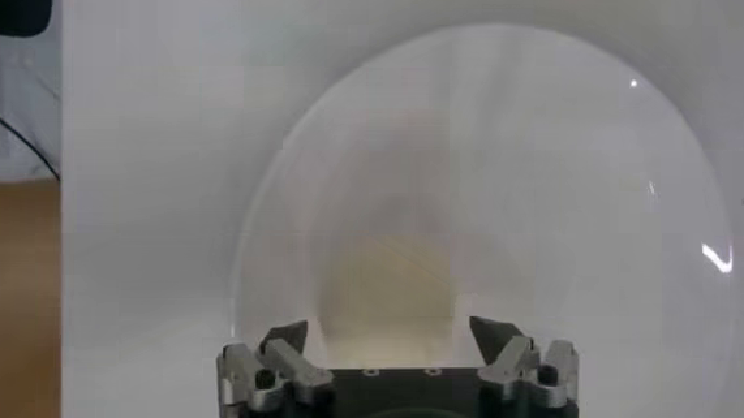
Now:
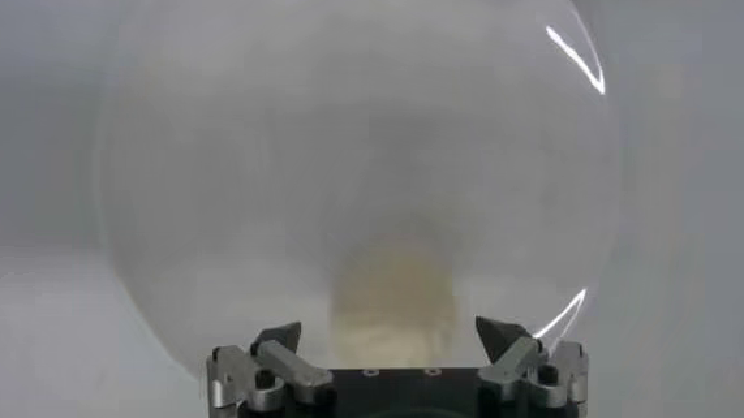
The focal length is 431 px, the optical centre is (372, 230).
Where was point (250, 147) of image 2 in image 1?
[368, 283]
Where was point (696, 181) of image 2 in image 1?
out of view
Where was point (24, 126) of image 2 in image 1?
[159, 273]
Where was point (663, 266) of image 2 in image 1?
out of view
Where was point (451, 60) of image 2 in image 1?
[559, 185]
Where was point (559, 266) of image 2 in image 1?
[662, 381]
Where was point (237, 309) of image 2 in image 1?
out of view
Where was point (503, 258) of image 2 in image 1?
[606, 376]
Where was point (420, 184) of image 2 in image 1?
[527, 307]
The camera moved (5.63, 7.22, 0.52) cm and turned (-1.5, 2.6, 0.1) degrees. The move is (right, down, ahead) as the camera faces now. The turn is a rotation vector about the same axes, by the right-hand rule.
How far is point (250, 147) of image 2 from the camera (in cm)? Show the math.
Same point in image 1: (368, 283)
Lens distortion: small
With the camera's turn undone = (368, 283) rotated by (1.5, -2.6, -0.1) degrees = (349, 272)
Disparity in y = 272 - 147 = 125 px
Pixels from centre = 272 - 230 = 42 px
Depth = (focal length * move down - pixels from centre * move ahead) / disparity = (431 * 7.22 - 42 * 0.52) / 125 = (3111.82 - 21.84) / 125 = 3089.98 / 125 = 24.7 cm
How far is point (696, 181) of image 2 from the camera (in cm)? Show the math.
Same point in image 1: out of view, so can't triangulate
Depth by eye ≈ 33.7 cm
